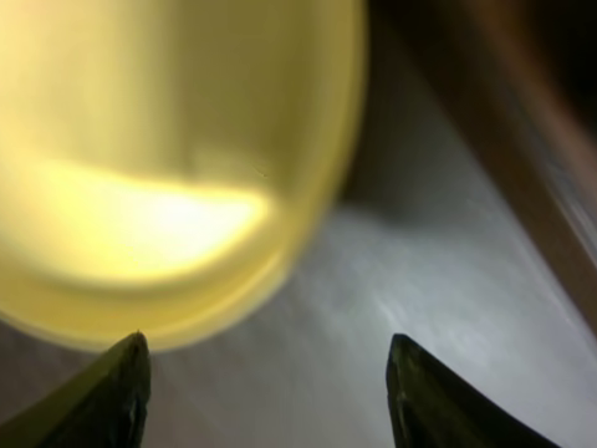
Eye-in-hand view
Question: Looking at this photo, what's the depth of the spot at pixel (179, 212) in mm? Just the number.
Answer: 139

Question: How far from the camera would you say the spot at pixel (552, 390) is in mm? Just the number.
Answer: 137

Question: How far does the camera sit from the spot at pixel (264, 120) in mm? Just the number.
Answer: 124

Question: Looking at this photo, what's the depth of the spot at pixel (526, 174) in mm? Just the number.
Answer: 117

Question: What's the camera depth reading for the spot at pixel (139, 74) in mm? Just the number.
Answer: 127

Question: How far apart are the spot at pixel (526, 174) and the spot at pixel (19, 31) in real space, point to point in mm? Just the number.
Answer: 168

